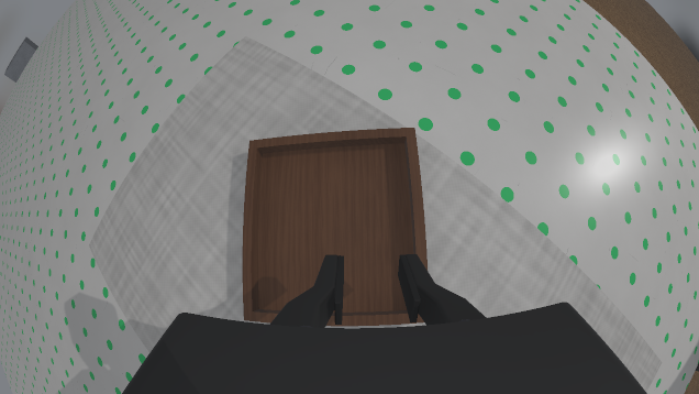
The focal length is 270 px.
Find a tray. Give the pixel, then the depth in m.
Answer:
(332, 216), 0.132 m

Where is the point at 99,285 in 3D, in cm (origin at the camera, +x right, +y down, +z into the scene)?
(-19.4, 6.9, 14.0)

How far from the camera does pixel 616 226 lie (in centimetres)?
11.6

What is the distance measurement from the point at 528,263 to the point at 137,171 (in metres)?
0.256

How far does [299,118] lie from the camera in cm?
15.0

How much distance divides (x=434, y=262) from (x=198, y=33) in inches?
10.04

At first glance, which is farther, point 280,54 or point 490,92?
point 280,54

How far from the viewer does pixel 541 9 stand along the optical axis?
161 millimetres

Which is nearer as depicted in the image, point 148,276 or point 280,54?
point 148,276

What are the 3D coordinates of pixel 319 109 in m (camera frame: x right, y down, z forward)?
(-0.017, -0.050, 0.150)

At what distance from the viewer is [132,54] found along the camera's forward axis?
0.196m

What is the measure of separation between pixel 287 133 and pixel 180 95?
4.03 inches

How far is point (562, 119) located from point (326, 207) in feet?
0.527

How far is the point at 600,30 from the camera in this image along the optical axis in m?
0.152

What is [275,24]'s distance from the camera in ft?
0.572

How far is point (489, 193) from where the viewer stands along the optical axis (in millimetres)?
130

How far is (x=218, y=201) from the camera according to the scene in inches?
5.63
